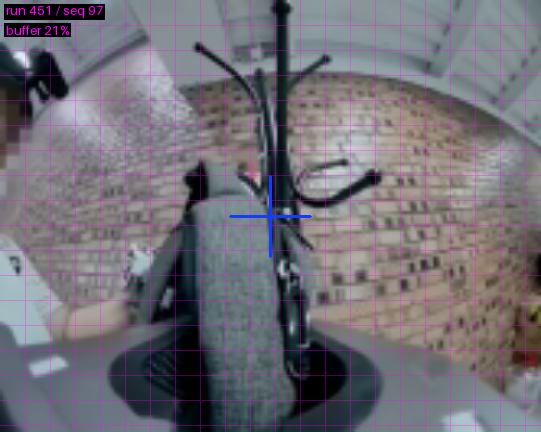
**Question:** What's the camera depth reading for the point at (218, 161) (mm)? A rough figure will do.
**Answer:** 768

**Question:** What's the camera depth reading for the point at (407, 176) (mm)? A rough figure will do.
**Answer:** 724

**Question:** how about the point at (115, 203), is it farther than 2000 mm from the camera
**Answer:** no

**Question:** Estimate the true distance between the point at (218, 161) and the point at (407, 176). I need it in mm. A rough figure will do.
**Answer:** 885

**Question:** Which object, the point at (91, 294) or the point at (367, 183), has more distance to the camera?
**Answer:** point at (91, 294)

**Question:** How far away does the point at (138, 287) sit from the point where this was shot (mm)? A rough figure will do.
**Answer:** 228

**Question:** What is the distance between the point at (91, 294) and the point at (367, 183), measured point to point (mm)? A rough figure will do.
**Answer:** 1163

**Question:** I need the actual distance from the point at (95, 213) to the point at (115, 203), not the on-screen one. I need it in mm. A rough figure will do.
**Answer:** 180

